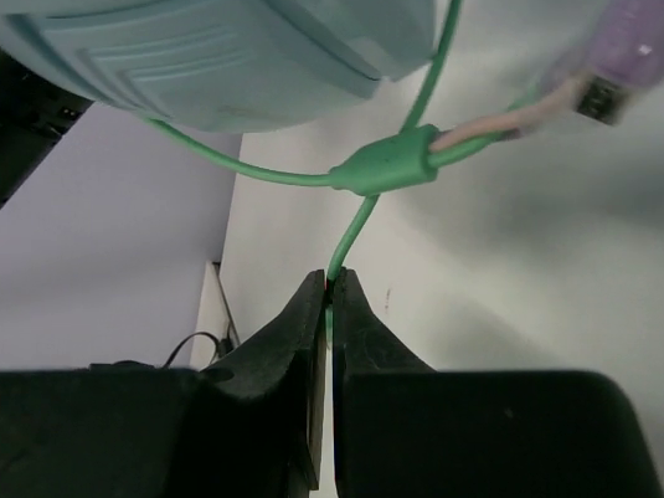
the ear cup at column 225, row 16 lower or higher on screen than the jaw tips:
Higher.
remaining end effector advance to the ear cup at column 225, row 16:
0.008 m.
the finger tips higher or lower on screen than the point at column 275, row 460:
Higher.
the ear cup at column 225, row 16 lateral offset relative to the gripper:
0.019 m left.
